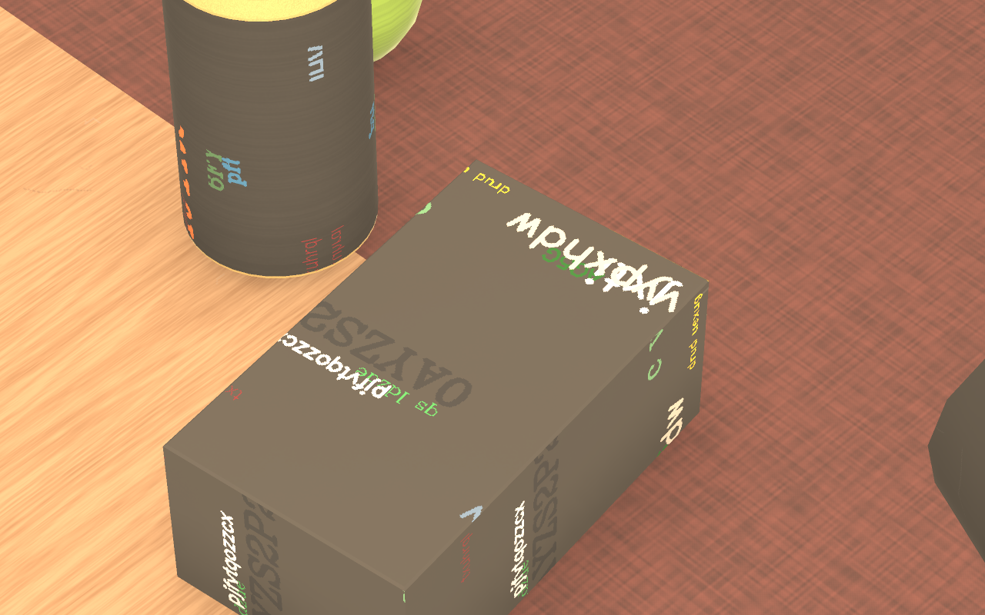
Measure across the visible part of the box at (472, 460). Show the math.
Actual span ≈ 10.7 cm
Opposite edges: (324, 299), (561, 557)
Apparent span = √((561 - 324)² + (557 - 299)²) = 350 px
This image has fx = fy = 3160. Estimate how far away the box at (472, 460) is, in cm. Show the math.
Depth = focal length · actual span / apparent span = 3160 · 10.7 / 350 = 96.6 cm
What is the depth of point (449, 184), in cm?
99.5
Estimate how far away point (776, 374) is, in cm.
102.7
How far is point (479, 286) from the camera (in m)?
0.965
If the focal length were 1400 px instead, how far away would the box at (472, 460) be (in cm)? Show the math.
Depth = focal length · actual span / apparent span = 1400 · 10.7 / 350 = 42.8 cm
